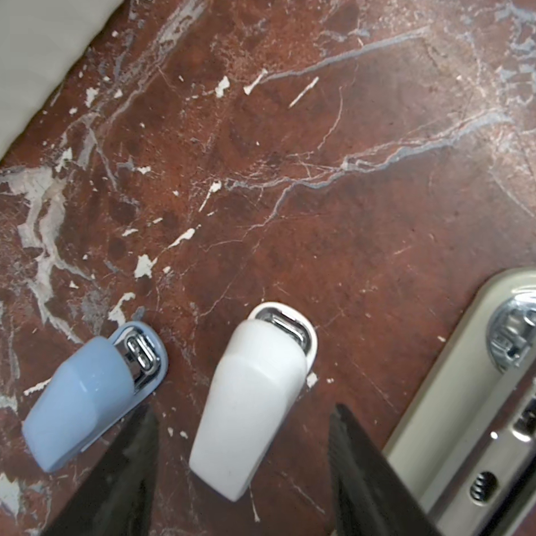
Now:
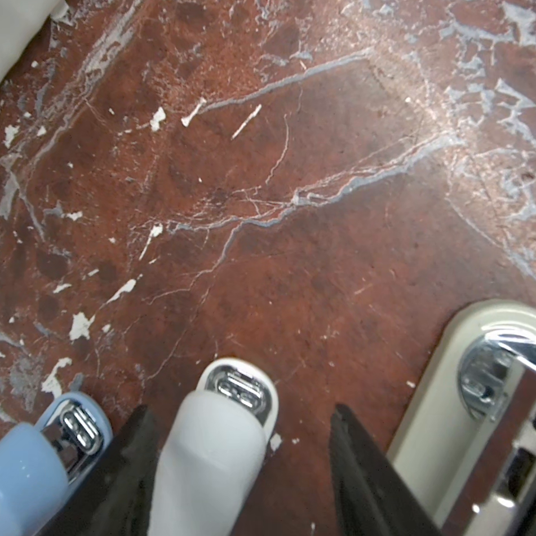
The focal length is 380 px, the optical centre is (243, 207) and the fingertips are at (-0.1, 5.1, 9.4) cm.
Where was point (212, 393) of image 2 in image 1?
[263, 321]
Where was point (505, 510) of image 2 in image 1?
[521, 444]
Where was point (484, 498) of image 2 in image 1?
[502, 428]
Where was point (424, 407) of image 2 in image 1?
[451, 360]
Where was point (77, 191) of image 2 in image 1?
[147, 148]
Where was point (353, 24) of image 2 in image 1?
[411, 4]
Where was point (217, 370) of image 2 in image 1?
[263, 311]
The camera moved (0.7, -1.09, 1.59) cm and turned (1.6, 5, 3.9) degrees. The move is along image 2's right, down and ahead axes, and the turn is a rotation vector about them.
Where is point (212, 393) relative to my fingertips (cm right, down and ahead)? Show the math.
In image 1: (263, 321)
Lens distortion: small
With the camera's turn undone = (263, 321) rotated by (-1.6, -5, -3.9) degrees = (238, 332)
Shift in y = 332 - 393 = -61 px
Pixels from centre = 332 - 207 = 125 px
Depth = (focal length * move down - pixels from centre * move ahead) / shift = (380 * (-1.09) - 125 * 1.59) / (-61) = (-414.2 - 198.75) / (-61) = -612.95 / (-61) = 10.0 cm
Right of the camera ≈ -0.8 cm
Down from the camera ≈ 4.6 cm
Offset = (right, down, depth) - fingertips = (-0.8, 4.6, 10.0) - (-0.1, 5.1, 9.4) = (-0.7, -0.5, 0.6) cm
If I closed now, would that point be between the fingertips? maybe
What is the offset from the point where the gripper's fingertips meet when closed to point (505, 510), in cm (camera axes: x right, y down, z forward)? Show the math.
In image 1: (521, 444)
Lens distortion: small
With the camera's turn undone = (521, 444) rotated by (-1.6, -5, -3.9) degrees = (492, 427)
Shift in y = 427 - 510 = -83 px
Pixels from centre = 427 - 207 = 220 px
Depth = (focal length * move down - pixels from centre * move ahead) / shift = (380 * (-1.09) - 220 * 1.59) / (-83) = (-414.2 - 349.8) / (-83) = -764 / (-83) = 9.2 cm
Right of the camera ≈ 6.4 cm
Down from the camera ≈ 6.9 cm
Offset = (right, down, depth) - fingertips = (6.4, 6.9, 9.2) - (-0.1, 5.1, 9.4) = (6.5, 1.8, -0.2) cm
If I closed now, would that point be between the fingertips? no
